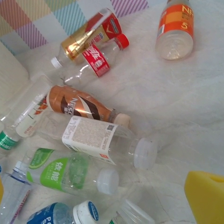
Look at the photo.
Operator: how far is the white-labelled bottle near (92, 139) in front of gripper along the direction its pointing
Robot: 0.134 metres.
